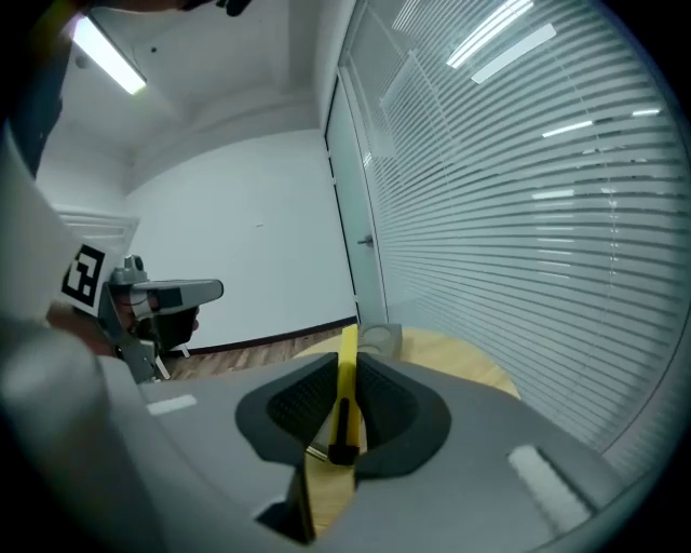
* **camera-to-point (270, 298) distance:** 1.77m
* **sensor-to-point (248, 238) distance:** 1.60m
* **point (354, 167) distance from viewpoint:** 1.00m
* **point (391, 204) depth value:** 0.71m
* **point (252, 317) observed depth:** 1.76m
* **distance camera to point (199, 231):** 1.46m
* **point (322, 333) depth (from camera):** 1.96m
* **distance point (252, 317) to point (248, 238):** 0.92m
